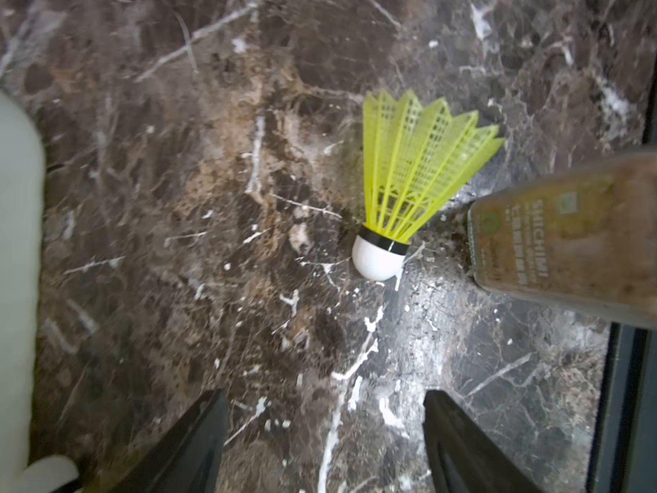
Pixel 338,142 — depth? Use m. Leave out the unit.
0.160
Estimate how far from the lens pixel 358,101 is. Use m. Leave out the unit.
0.161
Is pixel 155,241 in excess of 0.3 m from the lens? Answer yes or no.
no
Guess how far pixel 7,465 is from the lens. Use m. Leave out the unit.
0.134
